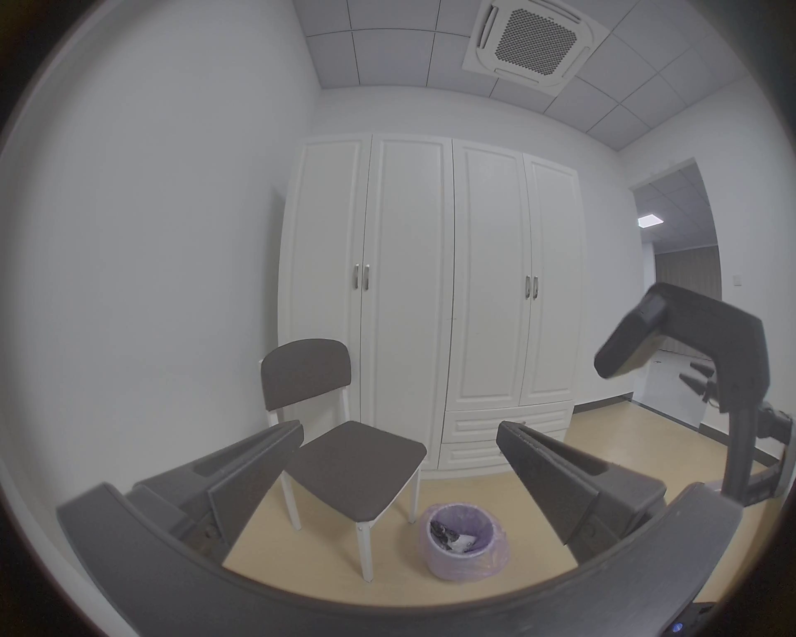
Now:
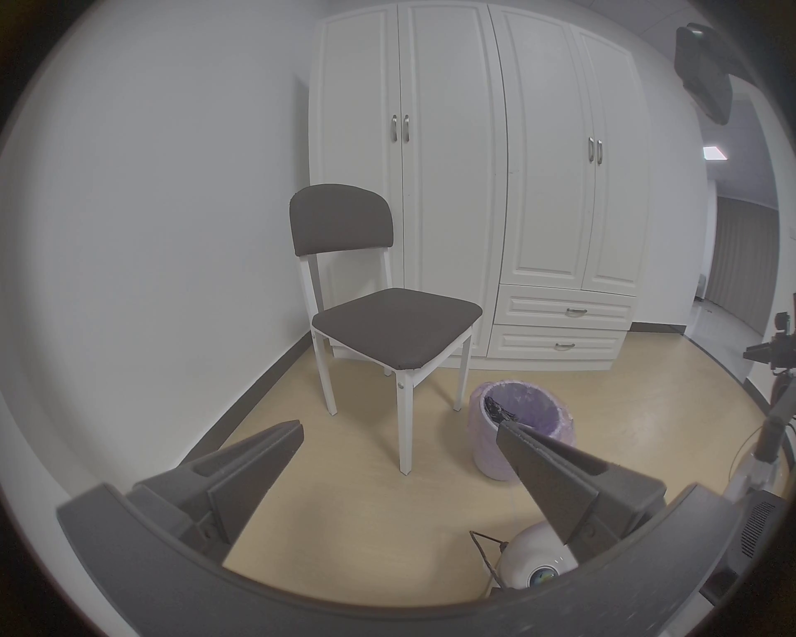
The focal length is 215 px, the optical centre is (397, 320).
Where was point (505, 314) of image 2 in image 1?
[452, 434]
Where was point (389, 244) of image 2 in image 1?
[348, 383]
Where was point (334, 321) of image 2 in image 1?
[301, 469]
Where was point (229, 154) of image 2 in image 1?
[204, 280]
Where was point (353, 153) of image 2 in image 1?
[319, 294]
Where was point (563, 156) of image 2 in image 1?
[502, 298]
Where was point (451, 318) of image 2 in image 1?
[400, 463]
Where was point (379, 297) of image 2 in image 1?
[338, 435]
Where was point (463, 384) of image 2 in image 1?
[416, 497]
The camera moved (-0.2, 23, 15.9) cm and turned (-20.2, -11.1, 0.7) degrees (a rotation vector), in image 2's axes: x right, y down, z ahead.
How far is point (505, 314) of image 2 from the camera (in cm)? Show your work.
Match in image 1: (452, 434)
Lens distortion: too large to triangulate
Estimated depth ~ 88.0 cm
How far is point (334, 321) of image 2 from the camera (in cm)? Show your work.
Match in image 1: (301, 469)
Lens distortion: too large to triangulate
Estimated depth ~ 54.4 cm
